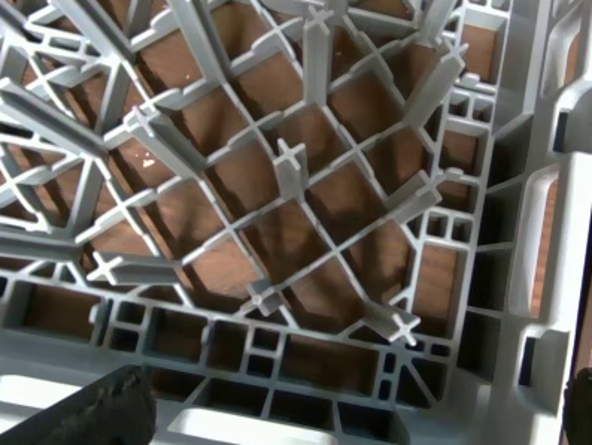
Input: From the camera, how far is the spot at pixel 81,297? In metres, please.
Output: 0.263 m
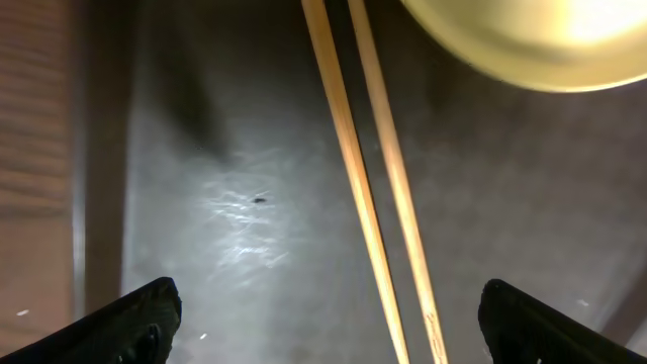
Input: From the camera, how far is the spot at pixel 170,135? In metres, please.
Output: 0.122 m
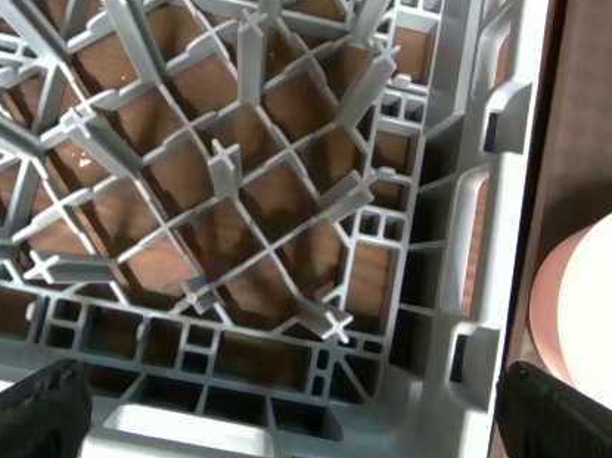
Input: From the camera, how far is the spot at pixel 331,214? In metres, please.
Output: 0.243 m
